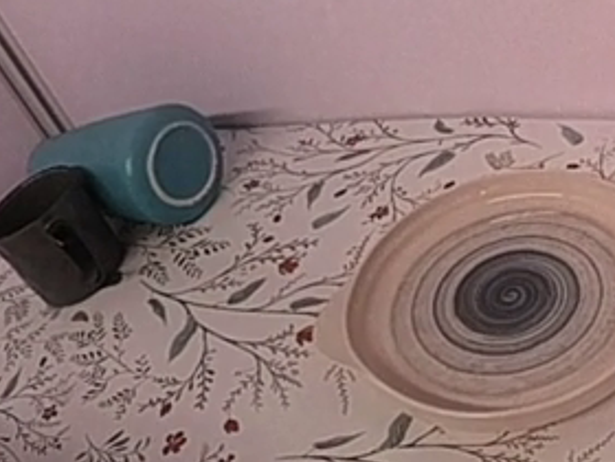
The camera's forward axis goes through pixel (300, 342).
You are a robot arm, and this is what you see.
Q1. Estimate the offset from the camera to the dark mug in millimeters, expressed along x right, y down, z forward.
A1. -189, -84, 544

